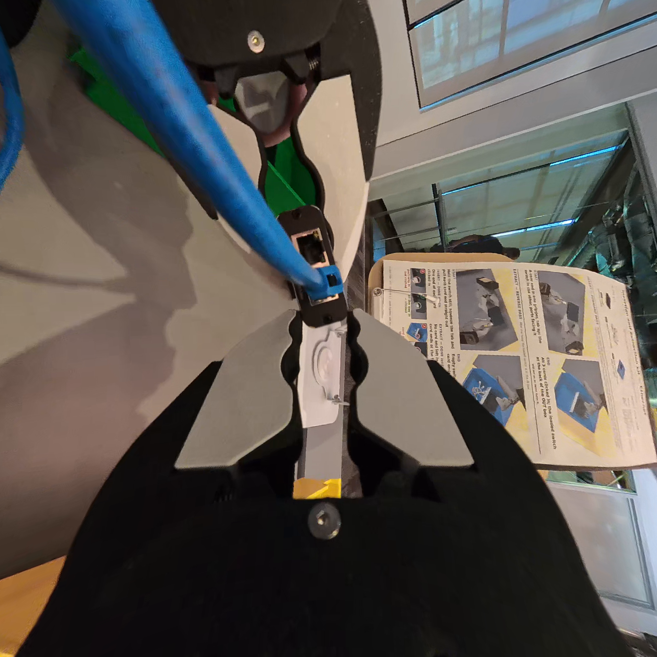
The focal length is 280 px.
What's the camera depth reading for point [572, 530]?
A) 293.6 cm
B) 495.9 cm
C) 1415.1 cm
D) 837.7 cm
A)

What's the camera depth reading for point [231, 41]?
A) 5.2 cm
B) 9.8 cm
B)

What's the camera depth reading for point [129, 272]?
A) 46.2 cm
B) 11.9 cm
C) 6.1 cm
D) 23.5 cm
D)

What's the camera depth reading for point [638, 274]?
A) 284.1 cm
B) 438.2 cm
A)

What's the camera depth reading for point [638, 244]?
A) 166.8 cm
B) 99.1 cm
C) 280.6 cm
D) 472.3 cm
C)

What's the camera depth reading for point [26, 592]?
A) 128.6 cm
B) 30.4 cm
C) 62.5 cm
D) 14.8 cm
D)

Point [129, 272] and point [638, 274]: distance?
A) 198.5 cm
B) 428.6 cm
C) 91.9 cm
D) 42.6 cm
B)

